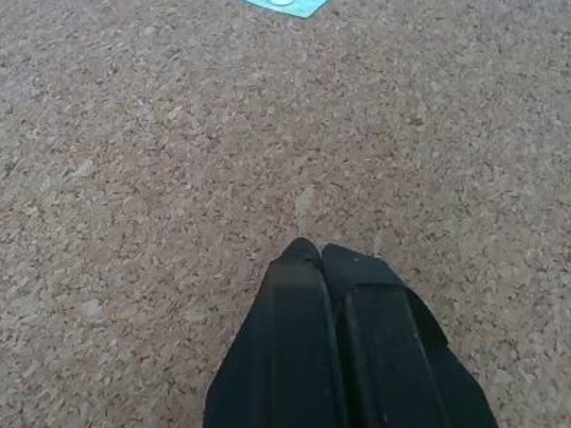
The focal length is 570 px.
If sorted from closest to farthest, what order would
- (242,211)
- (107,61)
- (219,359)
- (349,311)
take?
(349,311) < (219,359) < (242,211) < (107,61)

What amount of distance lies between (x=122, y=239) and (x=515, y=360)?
0.250ft

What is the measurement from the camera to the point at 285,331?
68 millimetres

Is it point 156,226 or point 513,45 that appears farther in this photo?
point 513,45

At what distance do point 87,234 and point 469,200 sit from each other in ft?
0.258

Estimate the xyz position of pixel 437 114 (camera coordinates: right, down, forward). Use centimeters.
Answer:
(3.6, -2.3, 13.4)

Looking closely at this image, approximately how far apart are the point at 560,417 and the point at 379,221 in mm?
47

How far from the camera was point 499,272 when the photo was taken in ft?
0.353

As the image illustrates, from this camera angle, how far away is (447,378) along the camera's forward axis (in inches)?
2.70

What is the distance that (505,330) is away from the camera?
0.329ft

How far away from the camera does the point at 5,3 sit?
16.7 centimetres

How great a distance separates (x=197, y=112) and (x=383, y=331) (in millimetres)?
85

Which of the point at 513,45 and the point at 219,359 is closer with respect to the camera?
the point at 219,359

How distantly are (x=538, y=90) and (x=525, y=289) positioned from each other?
0.059 m

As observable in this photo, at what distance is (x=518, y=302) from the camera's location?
104 millimetres

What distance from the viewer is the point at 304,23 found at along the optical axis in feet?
0.519

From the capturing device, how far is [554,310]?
0.103m

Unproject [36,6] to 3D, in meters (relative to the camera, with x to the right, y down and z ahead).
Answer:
(-0.074, -0.062, 0.166)

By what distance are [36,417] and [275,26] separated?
4.52 inches

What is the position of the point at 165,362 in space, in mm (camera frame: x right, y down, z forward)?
(-21, 26, 97)

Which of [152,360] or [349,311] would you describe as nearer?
[349,311]

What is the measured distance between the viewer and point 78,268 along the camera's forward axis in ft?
0.356

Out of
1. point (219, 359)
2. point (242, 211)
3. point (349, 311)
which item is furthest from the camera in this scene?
point (242, 211)
